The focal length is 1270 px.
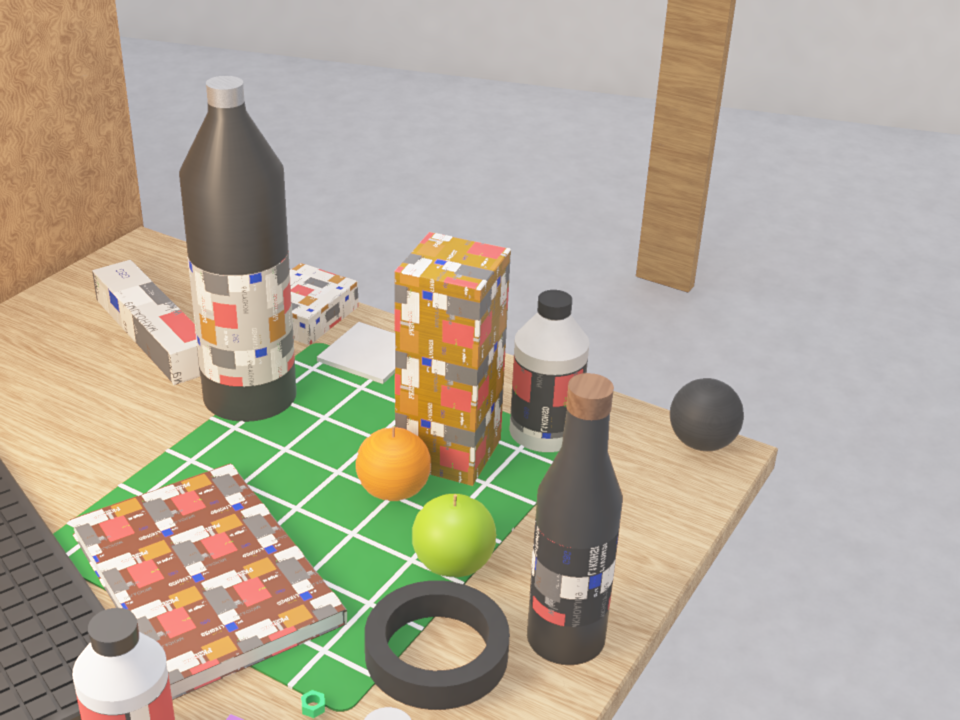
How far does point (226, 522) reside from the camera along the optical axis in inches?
40.59

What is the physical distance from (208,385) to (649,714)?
112.1cm

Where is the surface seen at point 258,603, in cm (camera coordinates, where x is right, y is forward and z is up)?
(-16.7, 95.6, -18.3)

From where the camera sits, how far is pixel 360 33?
425.0 centimetres

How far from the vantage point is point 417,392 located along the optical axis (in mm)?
1073

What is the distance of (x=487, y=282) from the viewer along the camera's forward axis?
1010 mm

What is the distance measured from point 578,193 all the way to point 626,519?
99.98 inches

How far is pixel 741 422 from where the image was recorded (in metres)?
1.138

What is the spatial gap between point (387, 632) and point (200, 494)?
221 mm

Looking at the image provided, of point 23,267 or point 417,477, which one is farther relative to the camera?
point 23,267

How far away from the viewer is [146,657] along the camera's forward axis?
804 mm

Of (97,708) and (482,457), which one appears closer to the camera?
(97,708)

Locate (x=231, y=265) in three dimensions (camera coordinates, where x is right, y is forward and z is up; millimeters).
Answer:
(-211, 1081, 80)

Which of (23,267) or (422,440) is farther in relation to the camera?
(23,267)

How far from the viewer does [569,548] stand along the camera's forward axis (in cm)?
87.8

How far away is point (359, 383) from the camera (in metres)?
1.230

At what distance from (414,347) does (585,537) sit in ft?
0.835
